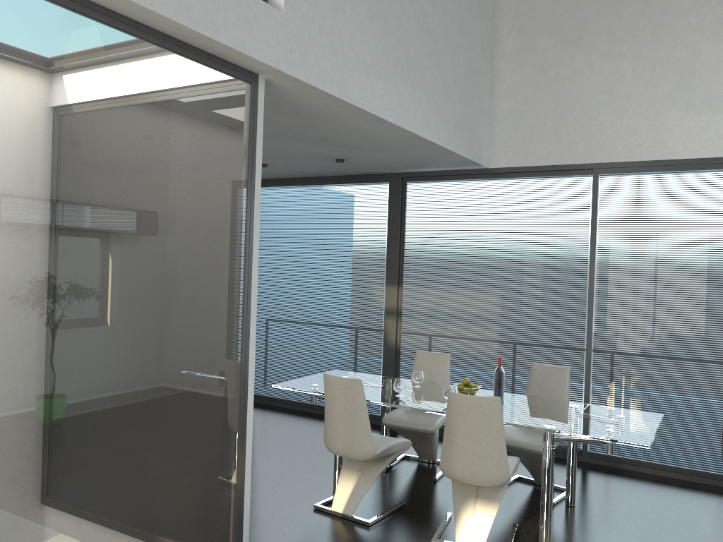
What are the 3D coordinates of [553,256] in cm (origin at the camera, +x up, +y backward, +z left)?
(13, -582, -178)

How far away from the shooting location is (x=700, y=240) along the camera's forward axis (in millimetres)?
5215

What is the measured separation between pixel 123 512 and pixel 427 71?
12.0 ft

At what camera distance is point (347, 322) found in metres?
6.94

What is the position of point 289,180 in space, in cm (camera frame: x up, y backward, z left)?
(106, -734, 84)

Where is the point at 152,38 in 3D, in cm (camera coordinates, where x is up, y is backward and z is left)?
(101, -271, 91)

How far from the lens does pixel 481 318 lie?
6156 mm

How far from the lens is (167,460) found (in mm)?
2881

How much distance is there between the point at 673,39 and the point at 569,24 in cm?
91

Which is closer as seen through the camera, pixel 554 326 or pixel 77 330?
pixel 77 330

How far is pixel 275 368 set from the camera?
7.44 meters

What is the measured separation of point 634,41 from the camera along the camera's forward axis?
18.0 ft

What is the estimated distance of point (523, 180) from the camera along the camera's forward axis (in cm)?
596

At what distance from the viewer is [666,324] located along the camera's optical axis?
5341mm

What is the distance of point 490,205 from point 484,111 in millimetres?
904

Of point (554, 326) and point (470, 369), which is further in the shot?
point (470, 369)

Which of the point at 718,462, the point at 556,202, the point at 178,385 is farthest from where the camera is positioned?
the point at 556,202

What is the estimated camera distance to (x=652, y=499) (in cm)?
478

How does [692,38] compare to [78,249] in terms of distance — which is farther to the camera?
[692,38]

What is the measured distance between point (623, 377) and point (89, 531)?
4521 millimetres

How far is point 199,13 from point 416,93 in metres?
2.24

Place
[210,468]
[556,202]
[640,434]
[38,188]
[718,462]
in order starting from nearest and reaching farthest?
[38,188] → [210,468] → [640,434] → [718,462] → [556,202]

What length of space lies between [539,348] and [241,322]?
11.5 feet
